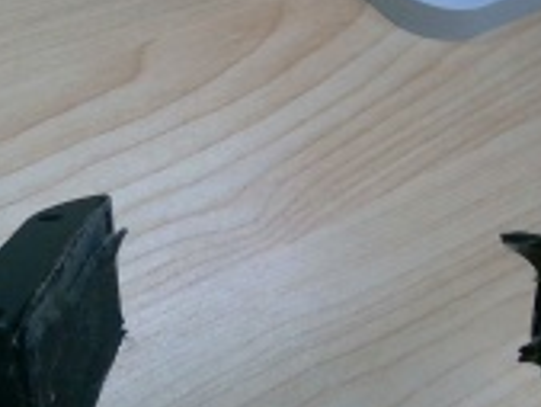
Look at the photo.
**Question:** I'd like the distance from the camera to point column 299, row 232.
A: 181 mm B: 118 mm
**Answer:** A

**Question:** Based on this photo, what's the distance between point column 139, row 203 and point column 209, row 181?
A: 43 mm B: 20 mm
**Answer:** B

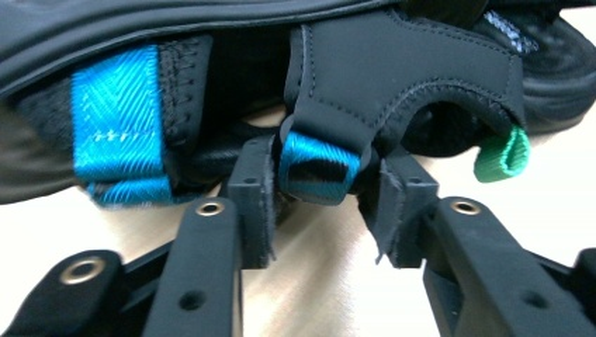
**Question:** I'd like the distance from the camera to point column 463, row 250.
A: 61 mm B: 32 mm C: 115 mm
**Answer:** A

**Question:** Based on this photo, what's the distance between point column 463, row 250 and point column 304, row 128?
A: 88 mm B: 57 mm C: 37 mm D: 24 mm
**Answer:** B

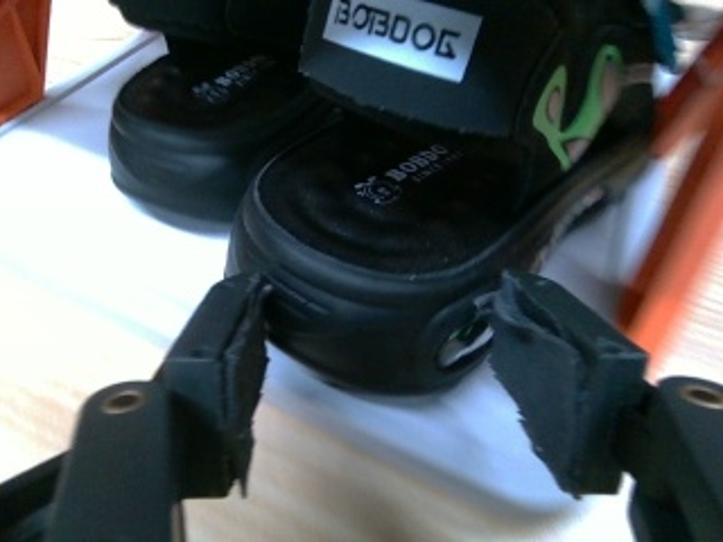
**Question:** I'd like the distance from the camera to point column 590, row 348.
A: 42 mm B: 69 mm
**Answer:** B

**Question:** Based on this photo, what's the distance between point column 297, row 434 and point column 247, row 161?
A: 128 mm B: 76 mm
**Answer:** B

